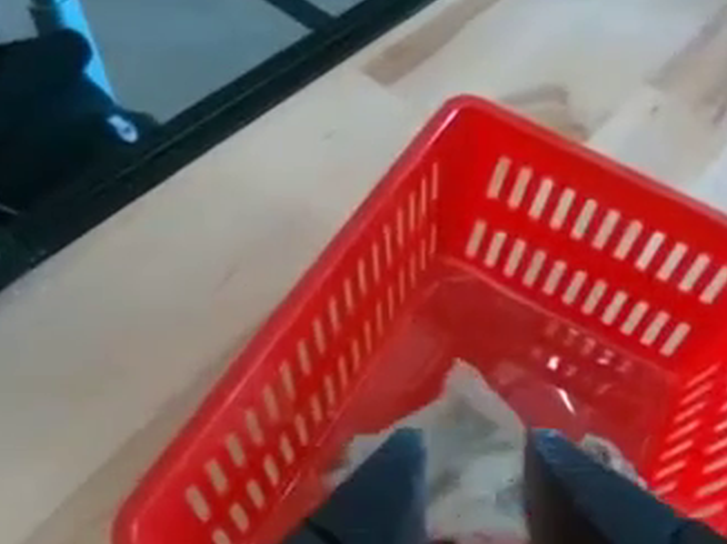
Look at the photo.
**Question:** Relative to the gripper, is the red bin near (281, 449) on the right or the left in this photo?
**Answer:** left

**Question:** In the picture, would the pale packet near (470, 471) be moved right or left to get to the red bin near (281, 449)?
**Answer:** left

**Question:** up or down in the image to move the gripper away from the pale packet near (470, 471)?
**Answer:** up

